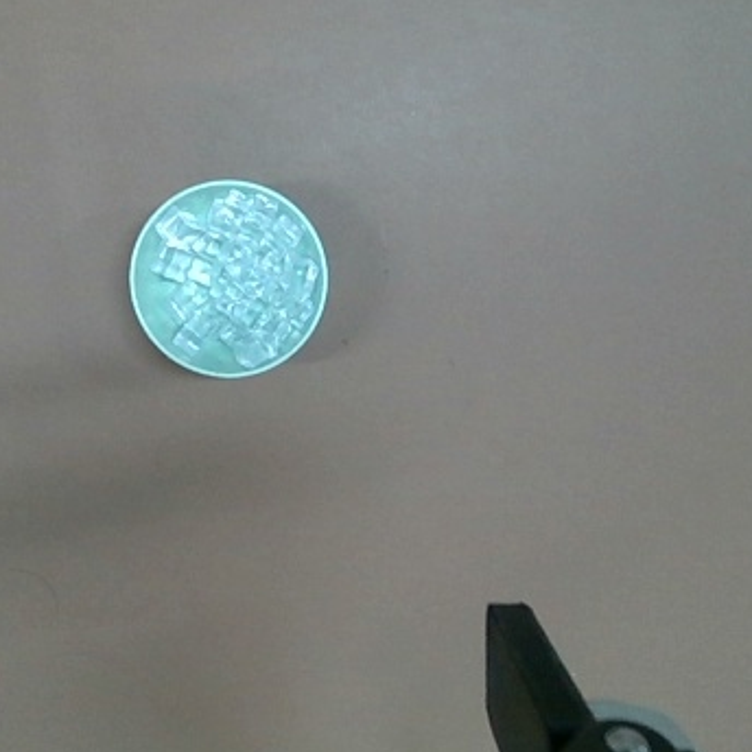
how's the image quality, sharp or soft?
It's a bit soft and grainy, with fairly dim, uneven lighting.
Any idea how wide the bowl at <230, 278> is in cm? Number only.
13.5
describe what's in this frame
A small round pale green-blue bowl of clear, chunky ice-like pieces sits on a plain brownish-grey surface, with part of a black gripper showing at the bottom right.
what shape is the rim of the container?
The rim is round.
